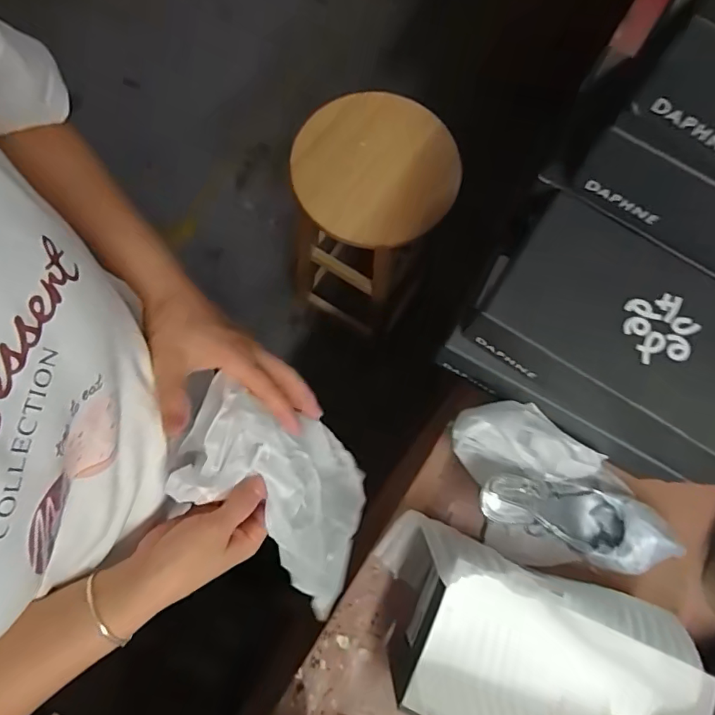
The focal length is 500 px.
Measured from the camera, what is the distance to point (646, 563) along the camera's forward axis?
1.815ft

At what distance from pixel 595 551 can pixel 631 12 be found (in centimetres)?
86.2

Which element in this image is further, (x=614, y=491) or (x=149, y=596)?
(x=614, y=491)

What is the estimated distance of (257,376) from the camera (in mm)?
388

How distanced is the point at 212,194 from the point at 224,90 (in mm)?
742

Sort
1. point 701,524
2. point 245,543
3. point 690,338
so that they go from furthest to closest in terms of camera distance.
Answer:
point 701,524, point 690,338, point 245,543

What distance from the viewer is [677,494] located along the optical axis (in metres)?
0.641

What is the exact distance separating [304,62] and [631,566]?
1.869 m

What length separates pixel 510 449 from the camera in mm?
565

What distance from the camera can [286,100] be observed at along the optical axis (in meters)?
1.899

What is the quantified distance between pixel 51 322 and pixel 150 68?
6.635 ft

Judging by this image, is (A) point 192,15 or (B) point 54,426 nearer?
(B) point 54,426

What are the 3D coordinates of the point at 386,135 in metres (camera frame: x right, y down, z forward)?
(0.046, -0.356, 0.800)

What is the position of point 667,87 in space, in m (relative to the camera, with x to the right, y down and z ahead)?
(0.240, -0.209, 0.386)

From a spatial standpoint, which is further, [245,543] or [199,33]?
[199,33]

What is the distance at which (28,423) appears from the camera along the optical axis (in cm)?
24.8

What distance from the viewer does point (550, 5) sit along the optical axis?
1.530 metres

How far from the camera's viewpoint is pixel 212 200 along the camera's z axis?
145.5 cm

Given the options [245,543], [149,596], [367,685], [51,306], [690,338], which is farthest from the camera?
[367,685]

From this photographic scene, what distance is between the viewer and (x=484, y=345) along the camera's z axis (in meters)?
0.543

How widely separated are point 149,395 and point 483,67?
1722mm

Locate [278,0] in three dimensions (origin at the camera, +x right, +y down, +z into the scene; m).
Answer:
(-0.271, -1.220, 1.709)

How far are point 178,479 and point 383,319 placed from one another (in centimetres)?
96.7
